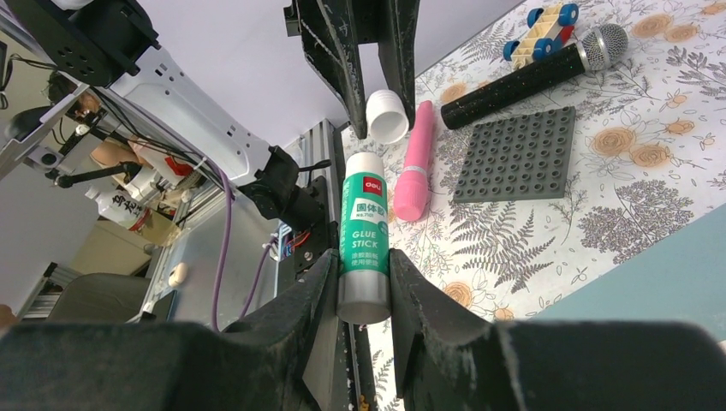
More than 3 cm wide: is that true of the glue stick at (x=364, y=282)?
no
